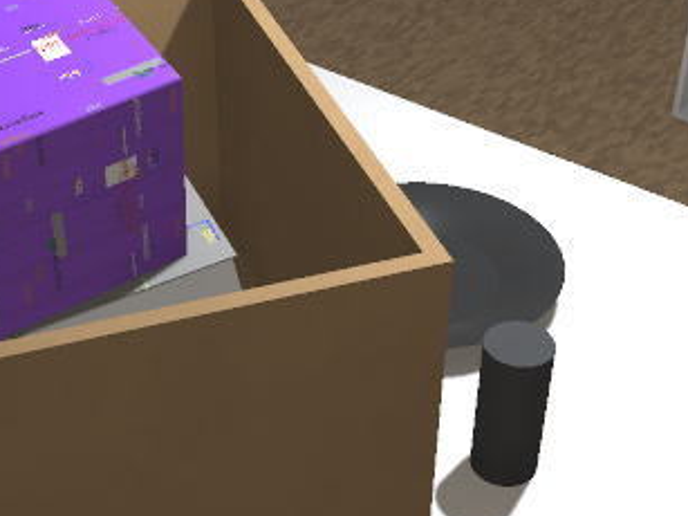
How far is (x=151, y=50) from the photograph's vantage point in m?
0.484

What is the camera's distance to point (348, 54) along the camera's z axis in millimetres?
2378

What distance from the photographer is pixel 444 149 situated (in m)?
0.870

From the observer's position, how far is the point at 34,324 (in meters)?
0.523

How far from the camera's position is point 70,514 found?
19.21 inches
